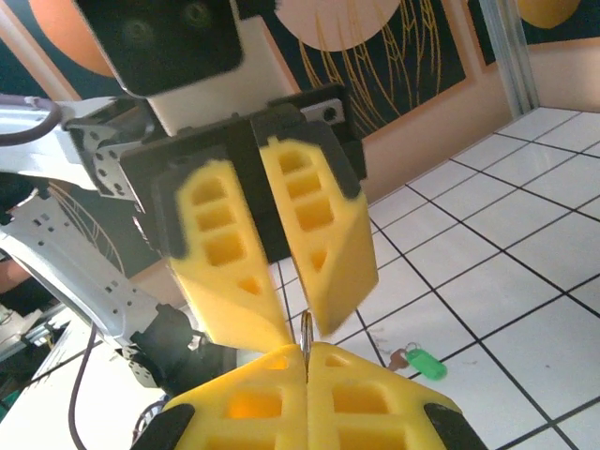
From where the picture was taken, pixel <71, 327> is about 1.087 metres away.
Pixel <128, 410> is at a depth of 0.604 metres.
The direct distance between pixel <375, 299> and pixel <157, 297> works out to 0.519 metres.
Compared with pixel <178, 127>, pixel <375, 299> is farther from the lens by 0.363 metres.
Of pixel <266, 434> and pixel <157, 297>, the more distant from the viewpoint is pixel <157, 297>.
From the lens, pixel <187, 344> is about 0.507 metres away.
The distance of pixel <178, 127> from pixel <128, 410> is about 0.609 metres.
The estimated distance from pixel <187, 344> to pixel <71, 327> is 0.791 metres.
